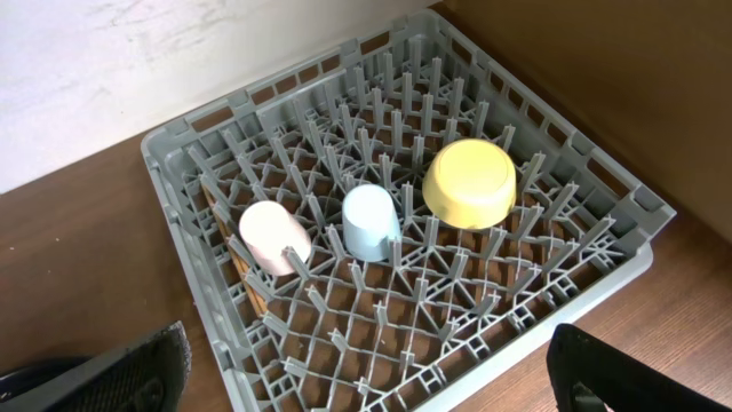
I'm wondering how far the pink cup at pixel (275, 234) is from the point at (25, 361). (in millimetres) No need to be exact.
389

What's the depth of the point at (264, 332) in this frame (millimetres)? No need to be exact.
458

